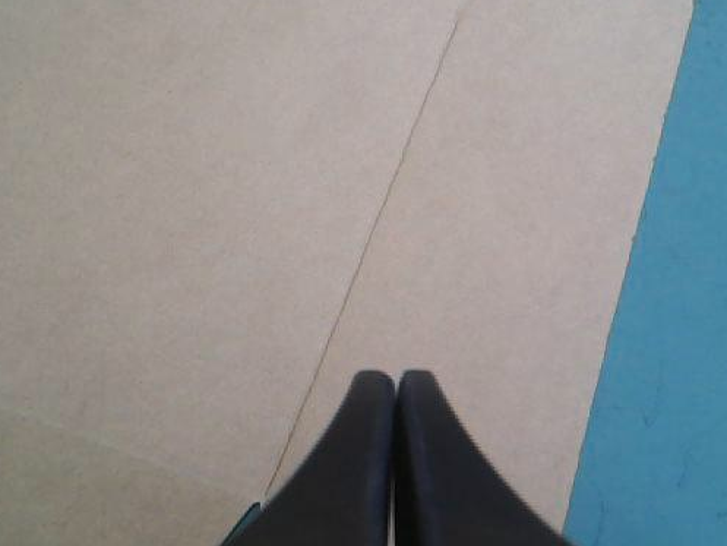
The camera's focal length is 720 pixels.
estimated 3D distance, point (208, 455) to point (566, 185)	17 centimetres
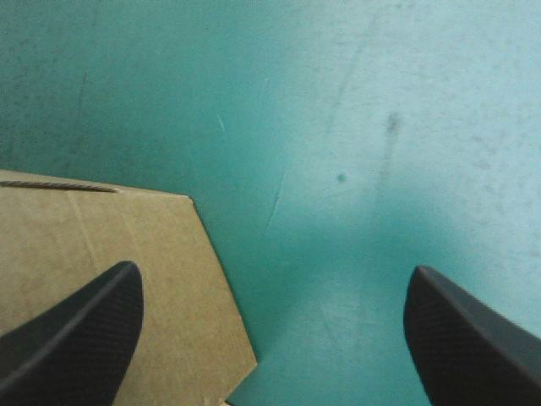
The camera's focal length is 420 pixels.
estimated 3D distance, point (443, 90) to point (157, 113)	16 centimetres
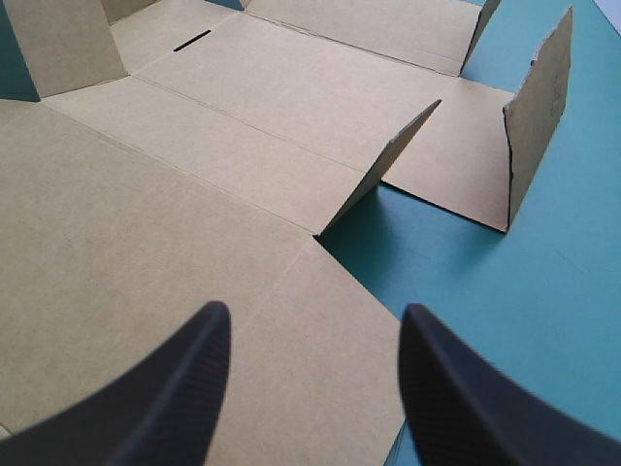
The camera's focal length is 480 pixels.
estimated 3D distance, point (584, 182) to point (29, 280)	41 centimetres
